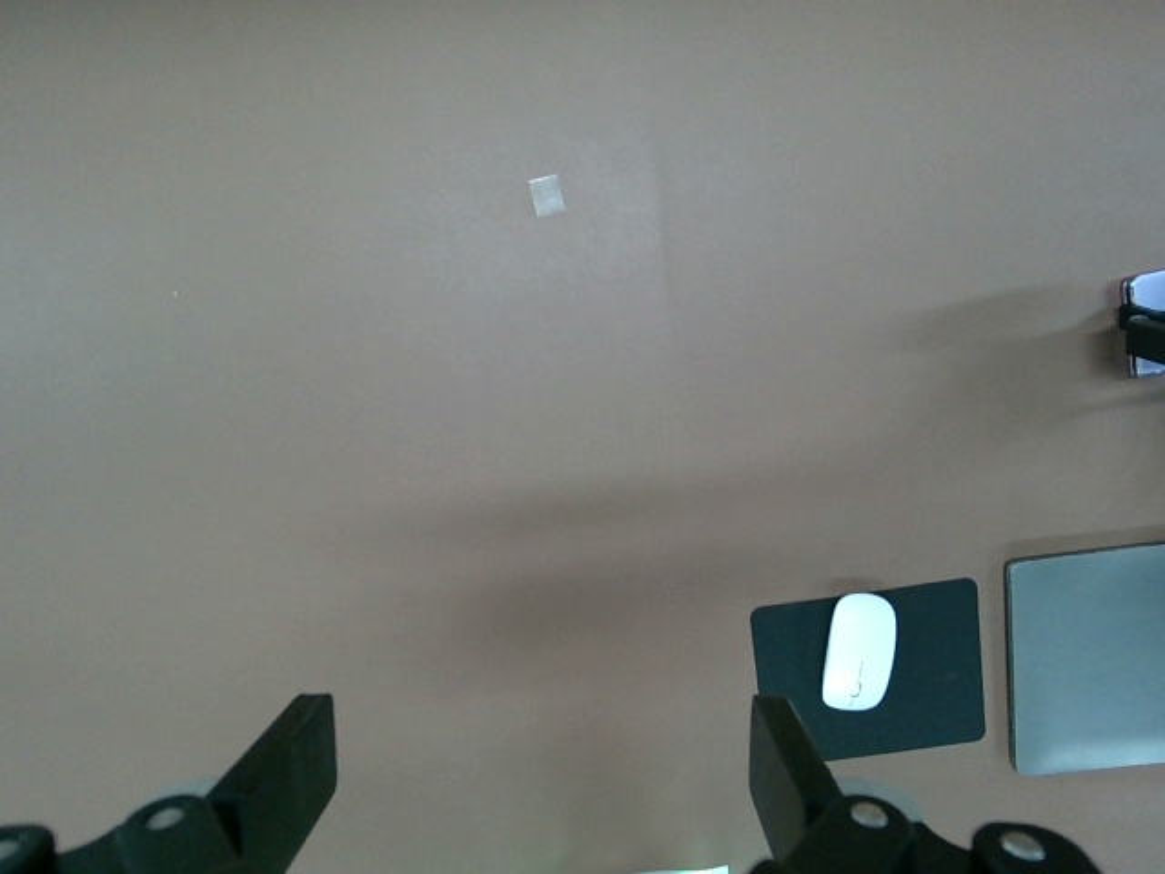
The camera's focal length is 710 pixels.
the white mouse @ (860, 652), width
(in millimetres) Roughly 61mm
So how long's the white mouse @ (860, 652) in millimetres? Roughly 112mm
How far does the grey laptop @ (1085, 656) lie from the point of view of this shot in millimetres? Roughly 639mm
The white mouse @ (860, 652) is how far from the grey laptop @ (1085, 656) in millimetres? Roughly 212mm
